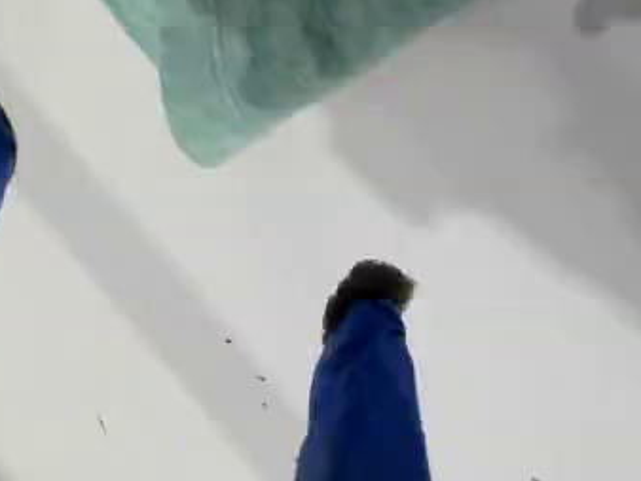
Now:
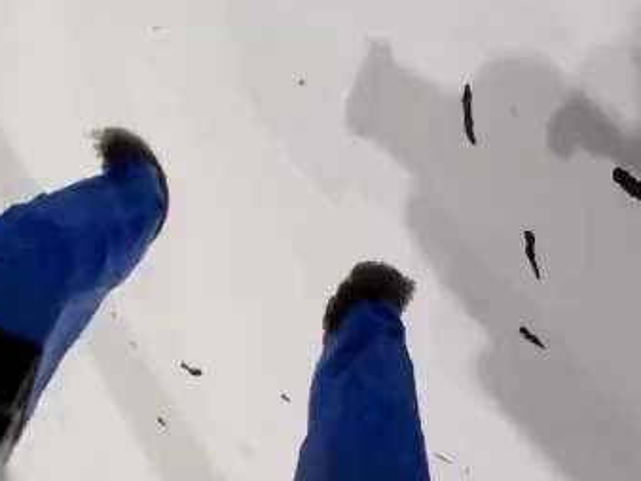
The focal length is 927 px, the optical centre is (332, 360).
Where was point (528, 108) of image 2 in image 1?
out of view
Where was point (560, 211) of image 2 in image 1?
out of view
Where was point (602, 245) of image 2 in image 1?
out of view
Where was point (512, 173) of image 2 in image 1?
out of view
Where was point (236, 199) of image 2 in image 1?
[584, 331]
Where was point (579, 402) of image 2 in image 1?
out of view
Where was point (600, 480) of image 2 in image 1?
out of view
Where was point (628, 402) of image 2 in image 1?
out of view
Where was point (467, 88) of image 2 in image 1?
out of view
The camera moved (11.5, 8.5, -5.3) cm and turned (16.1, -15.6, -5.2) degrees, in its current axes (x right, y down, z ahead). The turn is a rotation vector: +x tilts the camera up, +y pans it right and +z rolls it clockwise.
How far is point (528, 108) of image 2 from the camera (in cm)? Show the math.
Same point in image 1: out of view, so can't triangulate
Estimated depth ≈ 14.8 cm
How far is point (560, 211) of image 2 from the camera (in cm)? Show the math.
Same point in image 1: out of view, so can't triangulate
Estimated depth ≈ 15.0 cm
